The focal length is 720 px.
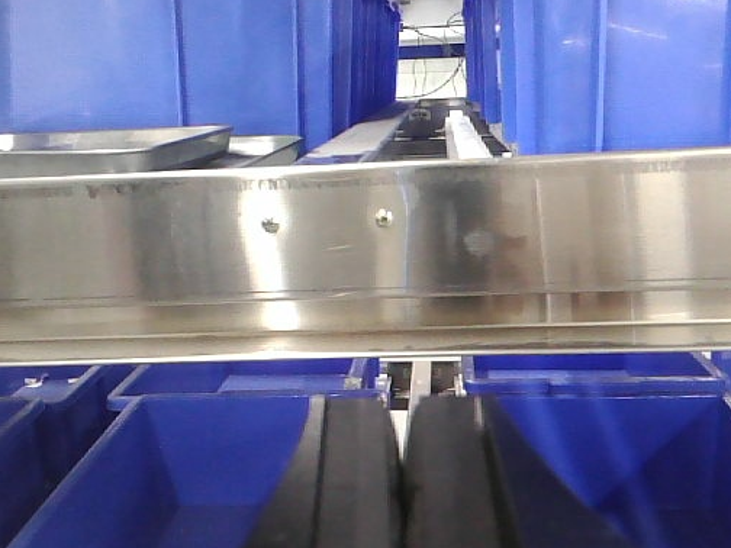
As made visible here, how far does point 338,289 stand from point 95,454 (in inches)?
24.30

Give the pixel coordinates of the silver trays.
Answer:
[80, 145]

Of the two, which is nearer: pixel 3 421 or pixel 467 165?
pixel 467 165

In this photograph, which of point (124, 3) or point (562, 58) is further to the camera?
point (124, 3)

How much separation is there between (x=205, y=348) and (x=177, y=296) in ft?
0.102

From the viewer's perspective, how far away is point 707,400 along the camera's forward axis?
816mm

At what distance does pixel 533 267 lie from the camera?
0.335m

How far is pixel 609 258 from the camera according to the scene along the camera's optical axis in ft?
1.077

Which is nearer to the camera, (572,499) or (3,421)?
(572,499)

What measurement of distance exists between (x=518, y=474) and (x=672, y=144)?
0.300 m

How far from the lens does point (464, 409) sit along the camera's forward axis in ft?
0.350

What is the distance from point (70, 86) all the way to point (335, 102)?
21.7 cm

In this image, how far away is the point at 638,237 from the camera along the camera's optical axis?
323 mm

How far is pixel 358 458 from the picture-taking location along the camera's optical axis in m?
0.097

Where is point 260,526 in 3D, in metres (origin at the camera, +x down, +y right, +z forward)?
(0.029, -0.012, 0.085)

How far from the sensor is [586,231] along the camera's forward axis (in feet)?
1.067

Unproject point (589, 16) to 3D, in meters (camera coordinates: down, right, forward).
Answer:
(-0.123, 0.107, 0.336)

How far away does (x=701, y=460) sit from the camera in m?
0.899
